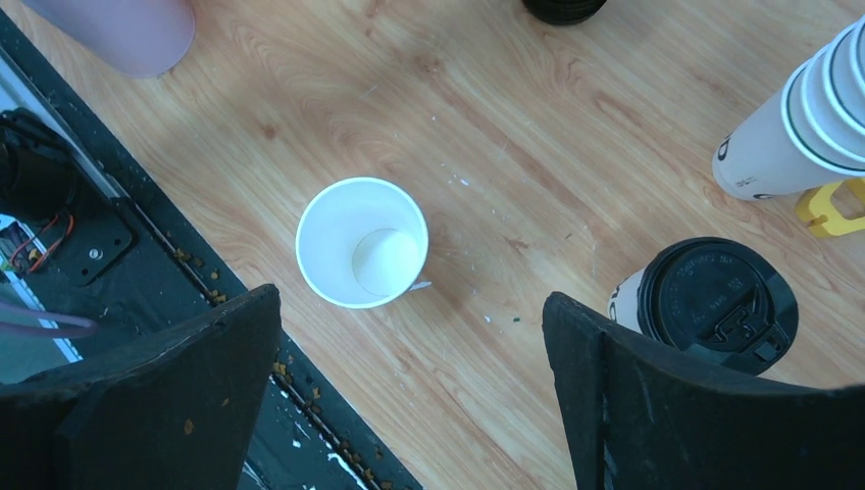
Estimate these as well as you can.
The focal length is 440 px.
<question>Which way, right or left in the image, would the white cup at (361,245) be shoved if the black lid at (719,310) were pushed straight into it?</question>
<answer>Left.</answer>
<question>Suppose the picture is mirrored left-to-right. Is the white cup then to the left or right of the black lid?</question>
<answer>Right.</answer>
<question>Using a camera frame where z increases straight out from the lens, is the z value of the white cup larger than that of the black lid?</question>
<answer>Yes.</answer>
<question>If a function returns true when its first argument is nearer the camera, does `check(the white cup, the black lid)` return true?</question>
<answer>No.</answer>
